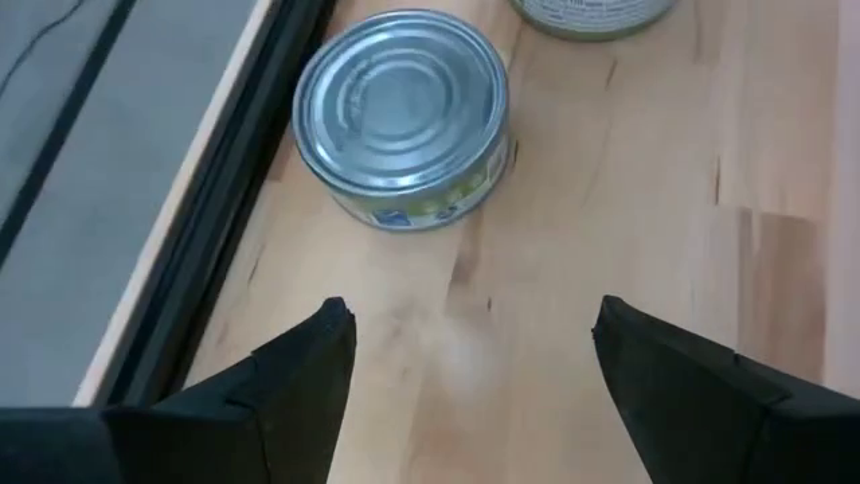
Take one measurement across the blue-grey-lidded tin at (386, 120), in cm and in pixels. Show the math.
Physical size ≈ 8.1 cm
Edges: (293, 123), (507, 117)
Size in pixels = √((507 − 293)² + (123 − 117)²) = 214 px
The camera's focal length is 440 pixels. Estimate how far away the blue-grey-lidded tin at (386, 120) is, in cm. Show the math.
Depth = focal length × physical size ÷ size in pixels = 440 × 8.1 ÷ 214 = 16.7 cm
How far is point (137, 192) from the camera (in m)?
1.244
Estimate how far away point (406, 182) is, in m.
0.155
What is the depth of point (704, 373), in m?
0.068
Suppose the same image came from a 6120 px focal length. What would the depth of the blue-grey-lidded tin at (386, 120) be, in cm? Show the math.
Depth = focal length × physical size ÷ size in pixels = 6120 × 8.1 ÷ 214 = 231.6 cm
